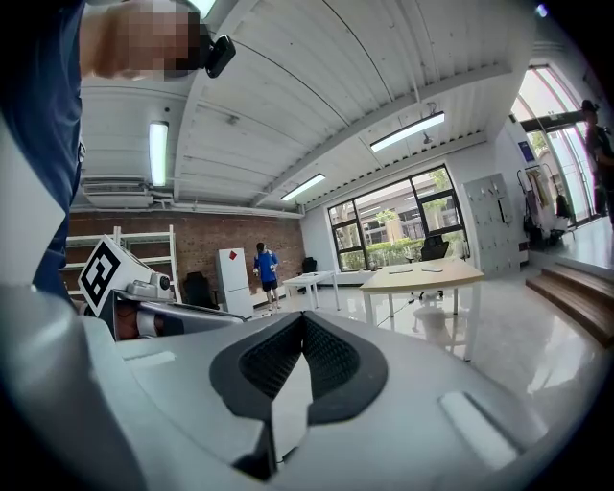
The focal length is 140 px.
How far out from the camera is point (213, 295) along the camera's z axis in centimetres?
268.8

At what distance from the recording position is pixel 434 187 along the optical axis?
103.54 inches

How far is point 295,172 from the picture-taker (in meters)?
2.512

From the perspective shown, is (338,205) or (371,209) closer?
(371,209)

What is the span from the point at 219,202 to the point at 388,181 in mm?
4336

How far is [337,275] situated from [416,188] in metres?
3.235

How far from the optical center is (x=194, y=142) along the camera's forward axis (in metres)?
1.422

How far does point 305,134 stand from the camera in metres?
1.841

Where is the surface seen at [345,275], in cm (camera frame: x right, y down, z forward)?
(115.0, 106.2, 402.3)

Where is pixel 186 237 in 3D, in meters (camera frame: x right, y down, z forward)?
(-2.527, -0.040, 2.514)

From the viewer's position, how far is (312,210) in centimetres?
479.9

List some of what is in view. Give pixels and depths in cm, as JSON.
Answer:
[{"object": "table", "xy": [421, 278], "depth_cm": 96.9}]

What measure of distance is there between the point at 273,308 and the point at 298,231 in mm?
2733

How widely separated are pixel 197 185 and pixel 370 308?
3492 millimetres

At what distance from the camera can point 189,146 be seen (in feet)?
4.757

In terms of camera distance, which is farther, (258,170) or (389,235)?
(389,235)

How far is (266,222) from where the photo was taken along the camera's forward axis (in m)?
4.114

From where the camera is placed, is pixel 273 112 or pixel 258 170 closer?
pixel 273 112
